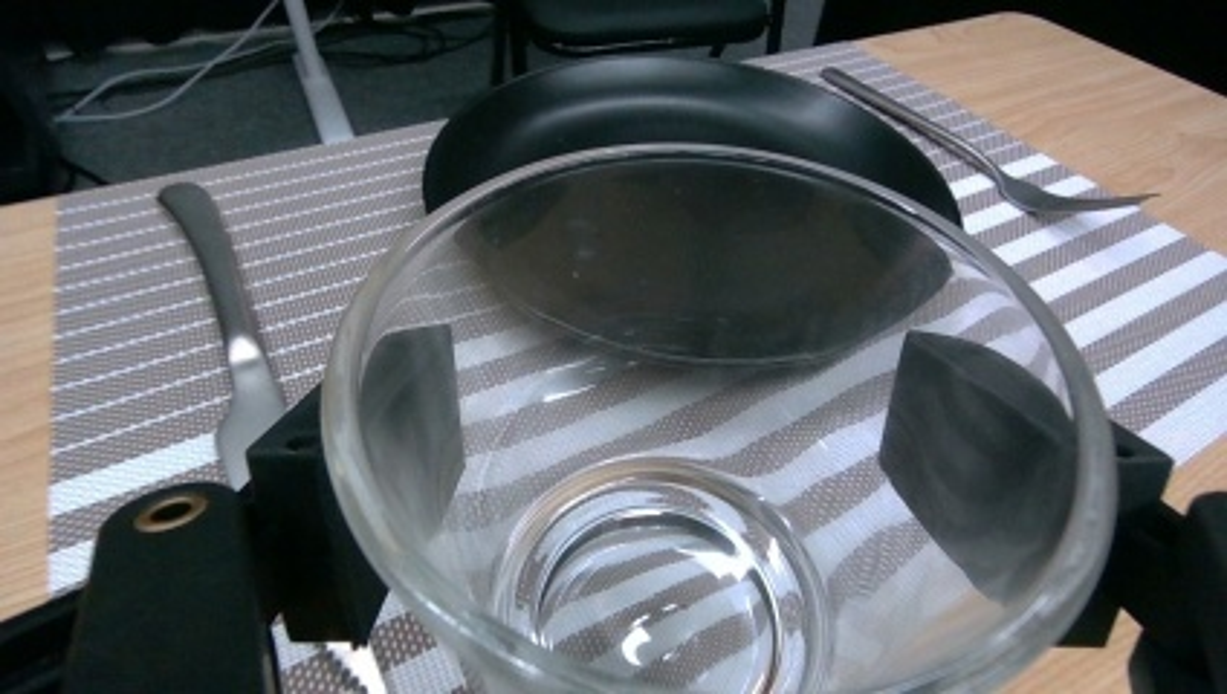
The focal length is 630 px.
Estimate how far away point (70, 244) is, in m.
0.242
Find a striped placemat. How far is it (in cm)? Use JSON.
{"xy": [128, 360], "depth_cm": 20.6}
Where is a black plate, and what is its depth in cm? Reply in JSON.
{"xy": [681, 120], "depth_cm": 30.5}
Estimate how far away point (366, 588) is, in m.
0.073
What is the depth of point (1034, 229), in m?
0.287
